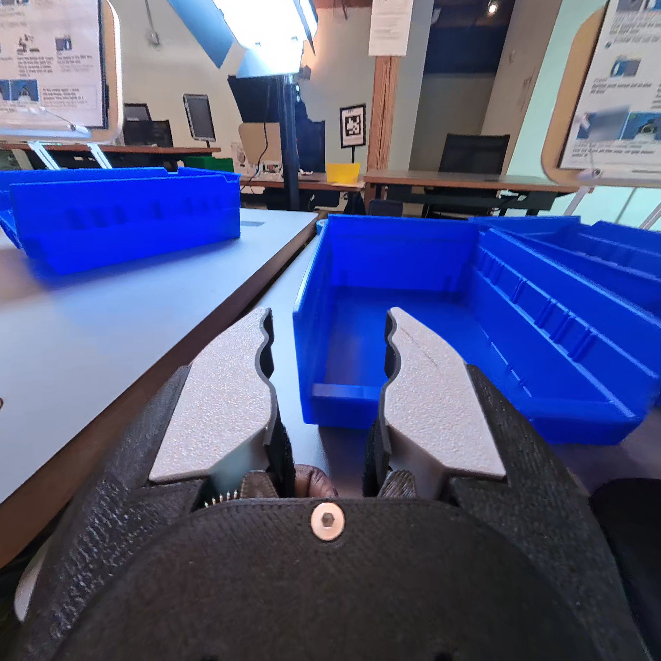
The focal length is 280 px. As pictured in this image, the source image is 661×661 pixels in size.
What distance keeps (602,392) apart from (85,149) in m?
2.724

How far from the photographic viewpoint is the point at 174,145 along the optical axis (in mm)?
4376

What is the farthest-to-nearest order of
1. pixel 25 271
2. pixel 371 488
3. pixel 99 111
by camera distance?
1. pixel 99 111
2. pixel 25 271
3. pixel 371 488

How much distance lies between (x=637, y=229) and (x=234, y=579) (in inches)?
22.33

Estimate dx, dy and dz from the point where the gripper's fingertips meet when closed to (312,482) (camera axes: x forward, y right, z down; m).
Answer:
(0.027, -0.010, 0.103)

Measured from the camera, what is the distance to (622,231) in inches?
15.28

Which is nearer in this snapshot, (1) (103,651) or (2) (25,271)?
(1) (103,651)

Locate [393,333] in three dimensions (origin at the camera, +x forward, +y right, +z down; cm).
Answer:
(10.5, 2.4, 0.1)

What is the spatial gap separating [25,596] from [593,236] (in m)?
0.675

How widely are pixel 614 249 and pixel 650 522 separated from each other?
40.1 centimetres

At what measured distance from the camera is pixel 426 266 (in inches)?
16.03

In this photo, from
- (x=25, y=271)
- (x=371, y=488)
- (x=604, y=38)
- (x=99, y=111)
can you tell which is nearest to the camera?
(x=371, y=488)

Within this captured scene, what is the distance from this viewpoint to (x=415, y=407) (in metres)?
0.076

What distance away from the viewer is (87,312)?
276 mm

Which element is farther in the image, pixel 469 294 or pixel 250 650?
pixel 469 294

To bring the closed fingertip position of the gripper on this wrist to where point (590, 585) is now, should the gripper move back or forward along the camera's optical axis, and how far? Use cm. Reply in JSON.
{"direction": "back", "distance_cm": 9.9}

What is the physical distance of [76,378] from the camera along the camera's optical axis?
0.647 feet

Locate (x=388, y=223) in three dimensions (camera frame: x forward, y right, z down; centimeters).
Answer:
(37.5, 7.9, -14.5)

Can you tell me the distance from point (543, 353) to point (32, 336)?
0.439 metres

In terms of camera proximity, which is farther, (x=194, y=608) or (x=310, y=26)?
(x=310, y=26)

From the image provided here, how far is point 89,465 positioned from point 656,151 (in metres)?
0.796

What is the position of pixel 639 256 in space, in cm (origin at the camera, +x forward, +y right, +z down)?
(36.4, 40.7, -9.8)

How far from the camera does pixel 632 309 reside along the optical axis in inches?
6.81

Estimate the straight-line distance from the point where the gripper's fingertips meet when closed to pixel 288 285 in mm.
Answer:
300

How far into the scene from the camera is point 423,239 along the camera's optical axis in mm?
386

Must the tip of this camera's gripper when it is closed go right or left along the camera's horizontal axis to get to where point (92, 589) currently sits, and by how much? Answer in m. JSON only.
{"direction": "left", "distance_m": 0.038}

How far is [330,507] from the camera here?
52mm
